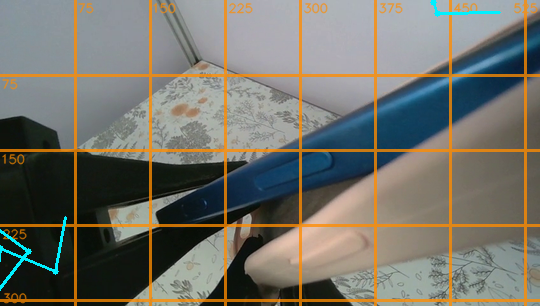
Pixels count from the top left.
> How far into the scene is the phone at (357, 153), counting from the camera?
around 48 millimetres
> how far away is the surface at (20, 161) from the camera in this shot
around 80 millimetres
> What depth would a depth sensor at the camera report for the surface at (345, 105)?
around 451 millimetres
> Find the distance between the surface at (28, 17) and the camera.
around 497 millimetres
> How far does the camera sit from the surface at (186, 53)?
around 731 millimetres
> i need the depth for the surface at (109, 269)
around 85 millimetres
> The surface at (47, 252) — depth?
around 80 millimetres
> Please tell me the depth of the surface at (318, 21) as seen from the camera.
around 370 millimetres
